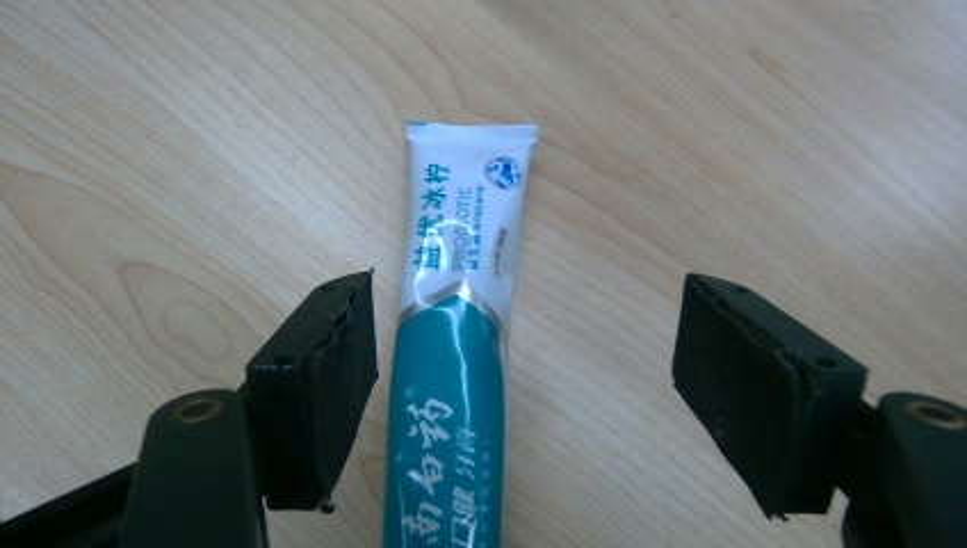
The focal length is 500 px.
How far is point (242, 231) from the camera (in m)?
0.166
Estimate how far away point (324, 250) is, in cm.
16.8
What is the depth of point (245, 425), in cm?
6.3
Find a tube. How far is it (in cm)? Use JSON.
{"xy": [468, 158], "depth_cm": 16.6}
